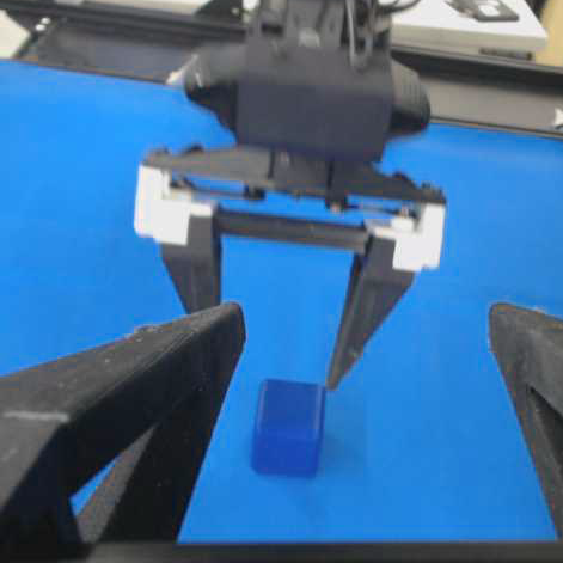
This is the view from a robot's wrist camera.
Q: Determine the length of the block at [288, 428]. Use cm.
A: 5.4 cm
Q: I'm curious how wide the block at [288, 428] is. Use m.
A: 0.037 m
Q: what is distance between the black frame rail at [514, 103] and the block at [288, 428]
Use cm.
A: 57.0 cm
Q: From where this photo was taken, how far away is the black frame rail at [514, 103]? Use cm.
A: 87.6 cm
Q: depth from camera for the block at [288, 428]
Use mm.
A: 425 mm
